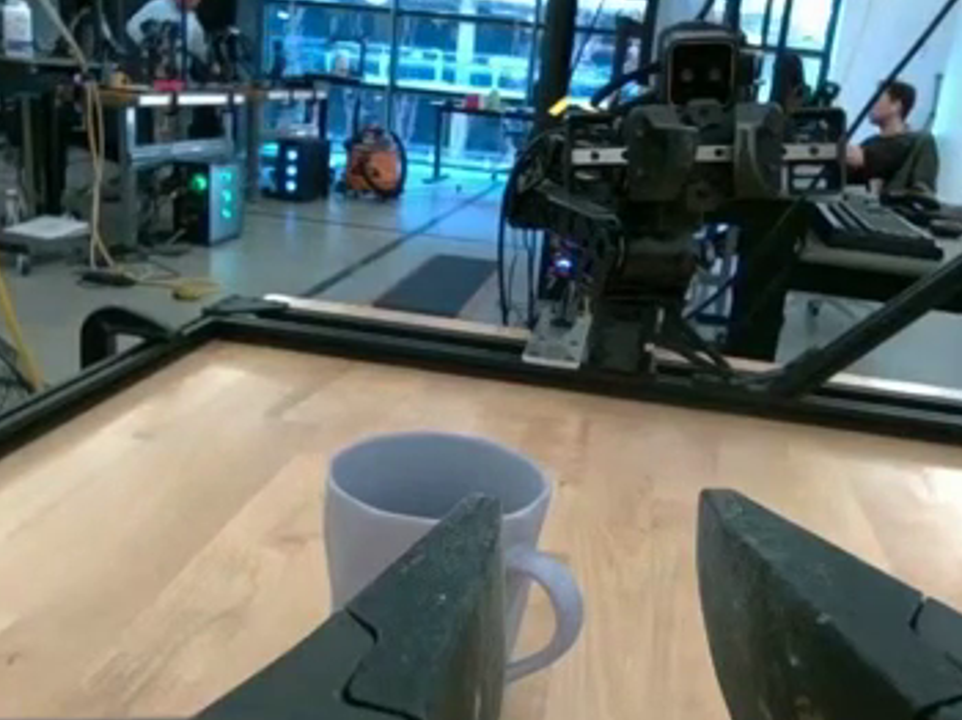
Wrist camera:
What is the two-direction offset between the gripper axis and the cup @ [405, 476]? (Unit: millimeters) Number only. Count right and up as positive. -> [-58, -122]
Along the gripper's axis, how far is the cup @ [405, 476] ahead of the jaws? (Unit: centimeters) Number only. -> 25
